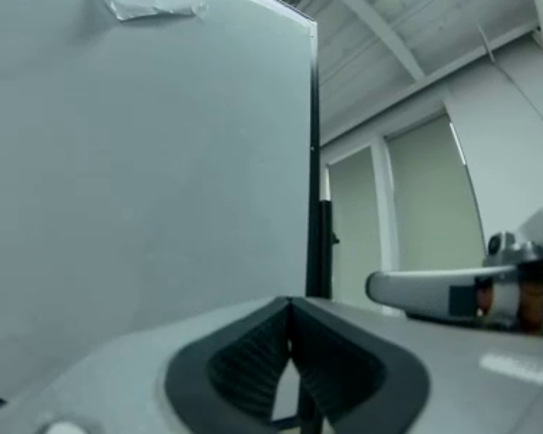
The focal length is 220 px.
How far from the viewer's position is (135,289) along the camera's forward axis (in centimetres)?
18.4

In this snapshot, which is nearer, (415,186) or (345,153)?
(415,186)

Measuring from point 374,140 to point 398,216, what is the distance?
81.0 cm

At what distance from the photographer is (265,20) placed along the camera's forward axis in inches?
13.96

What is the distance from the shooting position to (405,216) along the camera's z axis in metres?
1.745

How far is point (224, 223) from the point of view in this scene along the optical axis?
0.240 m

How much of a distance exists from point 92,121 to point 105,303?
0.186 meters

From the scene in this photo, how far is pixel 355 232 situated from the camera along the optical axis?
2.080 meters

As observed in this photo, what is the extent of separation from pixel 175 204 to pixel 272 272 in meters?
0.134

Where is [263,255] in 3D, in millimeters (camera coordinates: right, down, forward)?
(-9, 45, 256)

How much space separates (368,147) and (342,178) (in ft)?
1.458

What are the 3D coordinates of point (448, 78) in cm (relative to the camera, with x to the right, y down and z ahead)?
(159.9, -120.6, 135.0)

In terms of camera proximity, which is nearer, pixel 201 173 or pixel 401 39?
pixel 201 173

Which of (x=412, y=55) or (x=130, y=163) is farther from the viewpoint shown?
(x=412, y=55)

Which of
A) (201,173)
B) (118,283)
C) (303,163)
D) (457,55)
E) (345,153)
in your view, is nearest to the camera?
(118,283)

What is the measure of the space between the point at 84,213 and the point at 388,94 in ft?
7.729

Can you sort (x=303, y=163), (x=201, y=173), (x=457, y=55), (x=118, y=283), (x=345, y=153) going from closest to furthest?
1. (x=118, y=283)
2. (x=201, y=173)
3. (x=303, y=163)
4. (x=457, y=55)
5. (x=345, y=153)

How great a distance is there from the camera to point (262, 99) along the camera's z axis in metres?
0.303

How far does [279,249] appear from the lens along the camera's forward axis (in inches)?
10.57

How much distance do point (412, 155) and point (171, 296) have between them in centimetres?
217.0

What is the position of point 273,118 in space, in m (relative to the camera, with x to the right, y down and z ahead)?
(0.003, -0.150, 0.307)

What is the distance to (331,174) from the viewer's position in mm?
2432

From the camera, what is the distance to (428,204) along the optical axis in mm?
1584
